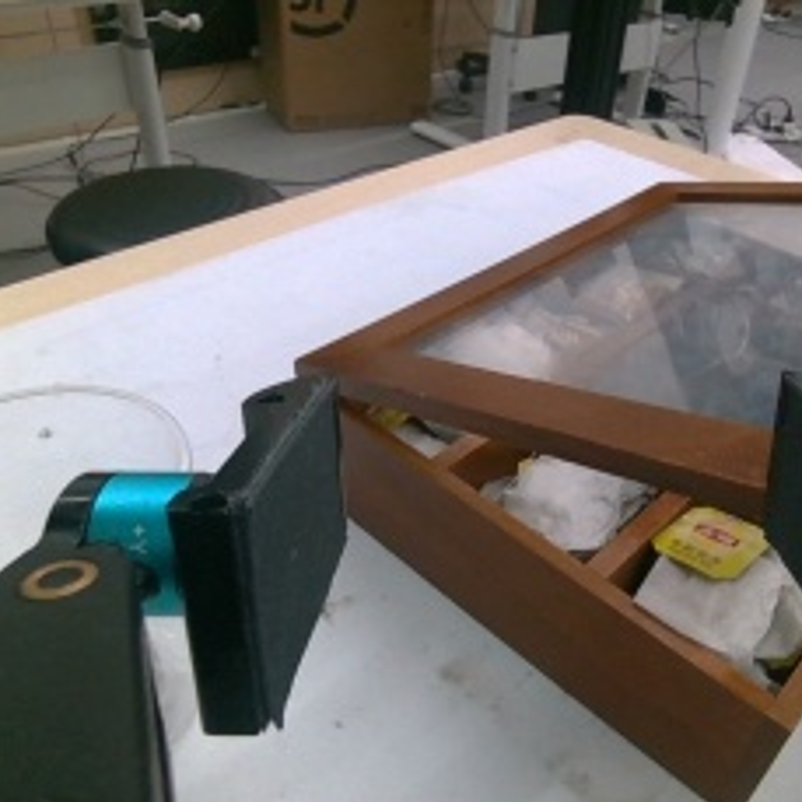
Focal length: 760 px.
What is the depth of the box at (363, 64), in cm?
263.5
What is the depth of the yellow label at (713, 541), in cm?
22.6
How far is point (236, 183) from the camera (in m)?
1.097
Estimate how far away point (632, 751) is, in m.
0.233
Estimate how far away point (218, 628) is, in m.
0.076
